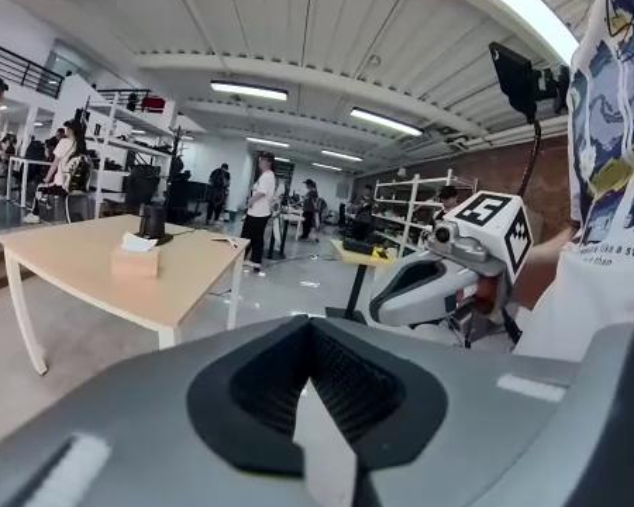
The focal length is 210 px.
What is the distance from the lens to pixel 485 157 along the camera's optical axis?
2.777 metres

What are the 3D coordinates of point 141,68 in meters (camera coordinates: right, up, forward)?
(-2.753, 2.752, 1.901)

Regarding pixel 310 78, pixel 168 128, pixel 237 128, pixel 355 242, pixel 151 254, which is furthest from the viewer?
pixel 237 128

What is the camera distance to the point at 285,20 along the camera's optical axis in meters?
1.340

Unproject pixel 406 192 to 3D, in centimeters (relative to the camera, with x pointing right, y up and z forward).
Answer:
(207.4, 136.1, 455.3)

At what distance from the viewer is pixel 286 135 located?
470.3cm

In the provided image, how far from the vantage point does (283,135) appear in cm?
470.9

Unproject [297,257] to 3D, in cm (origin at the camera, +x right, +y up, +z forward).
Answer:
(-34.9, -6.9, 392.3)

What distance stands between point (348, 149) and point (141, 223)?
5016 millimetres

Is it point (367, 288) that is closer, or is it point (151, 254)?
point (151, 254)

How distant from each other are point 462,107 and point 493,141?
2.263 ft

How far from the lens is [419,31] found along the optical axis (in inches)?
48.28

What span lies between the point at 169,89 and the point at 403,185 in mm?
5352

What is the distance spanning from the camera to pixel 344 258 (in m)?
1.707

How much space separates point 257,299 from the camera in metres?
2.219

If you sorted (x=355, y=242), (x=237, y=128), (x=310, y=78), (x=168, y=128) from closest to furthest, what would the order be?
(x=355, y=242) → (x=310, y=78) → (x=168, y=128) → (x=237, y=128)

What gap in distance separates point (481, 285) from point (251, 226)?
2865 millimetres

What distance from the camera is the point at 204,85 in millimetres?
2841

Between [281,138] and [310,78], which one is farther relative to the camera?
[281,138]

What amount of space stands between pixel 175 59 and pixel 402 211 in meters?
5.107

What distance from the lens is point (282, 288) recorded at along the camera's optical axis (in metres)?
2.606

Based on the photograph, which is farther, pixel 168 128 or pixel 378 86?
pixel 168 128

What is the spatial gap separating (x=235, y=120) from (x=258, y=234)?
142.40 inches
